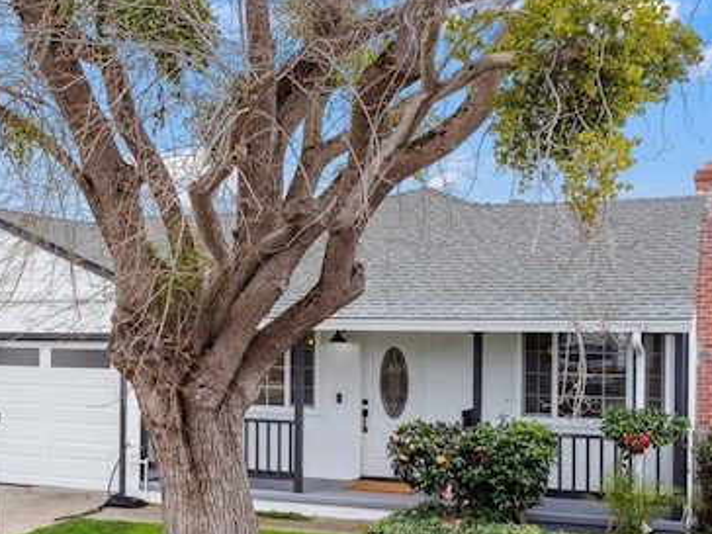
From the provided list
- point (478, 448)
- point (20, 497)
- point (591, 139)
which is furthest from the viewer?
point (20, 497)

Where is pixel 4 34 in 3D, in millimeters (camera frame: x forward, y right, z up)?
(5347, -2135, 1417)

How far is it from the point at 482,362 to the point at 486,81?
6.43 metres

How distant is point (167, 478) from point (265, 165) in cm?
212

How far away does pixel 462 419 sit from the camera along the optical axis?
1099 centimetres

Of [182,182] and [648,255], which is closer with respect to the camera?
[182,182]

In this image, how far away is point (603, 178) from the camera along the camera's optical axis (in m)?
4.49

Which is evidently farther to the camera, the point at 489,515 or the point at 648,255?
the point at 648,255

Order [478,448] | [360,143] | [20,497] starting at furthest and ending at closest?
[20,497] > [478,448] > [360,143]

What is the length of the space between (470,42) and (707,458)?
643cm

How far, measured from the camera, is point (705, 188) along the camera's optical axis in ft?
45.0

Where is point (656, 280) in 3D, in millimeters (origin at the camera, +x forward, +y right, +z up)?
(11001, 3516, -169)

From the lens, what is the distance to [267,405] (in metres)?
12.6

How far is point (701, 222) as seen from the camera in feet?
42.7

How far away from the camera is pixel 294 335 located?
5.99m

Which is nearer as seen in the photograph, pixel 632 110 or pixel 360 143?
pixel 632 110

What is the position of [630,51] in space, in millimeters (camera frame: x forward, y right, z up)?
(4501, 1311, 1032)

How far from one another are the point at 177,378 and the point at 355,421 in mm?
6842

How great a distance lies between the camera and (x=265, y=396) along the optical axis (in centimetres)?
1271

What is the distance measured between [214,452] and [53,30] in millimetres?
2783

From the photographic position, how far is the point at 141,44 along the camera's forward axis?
15.4 ft

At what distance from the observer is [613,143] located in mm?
4414

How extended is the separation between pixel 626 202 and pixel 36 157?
1116cm
